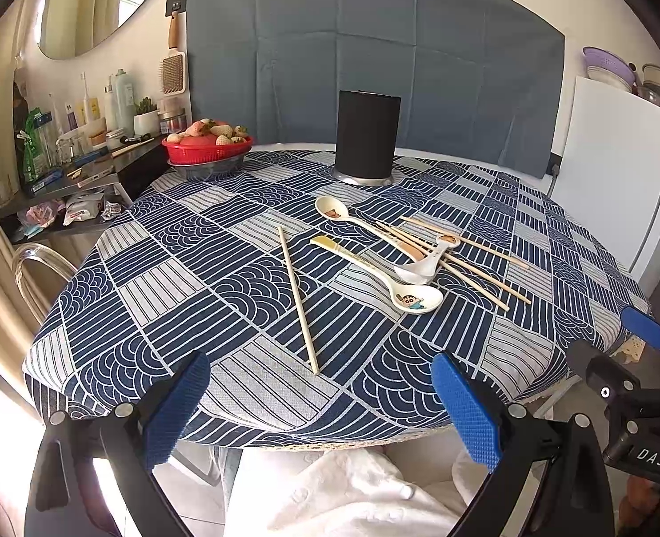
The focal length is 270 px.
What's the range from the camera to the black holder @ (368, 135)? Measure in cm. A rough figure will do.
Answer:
about 41 cm
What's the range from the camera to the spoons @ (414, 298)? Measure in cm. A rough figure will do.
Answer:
about 24 cm
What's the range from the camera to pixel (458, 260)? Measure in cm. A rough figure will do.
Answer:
about 29 cm
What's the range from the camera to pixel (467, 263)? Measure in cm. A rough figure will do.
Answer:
about 29 cm
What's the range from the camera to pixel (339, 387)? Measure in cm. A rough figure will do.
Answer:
about 17 cm
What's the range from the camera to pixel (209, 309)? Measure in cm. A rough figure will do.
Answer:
about 21 cm
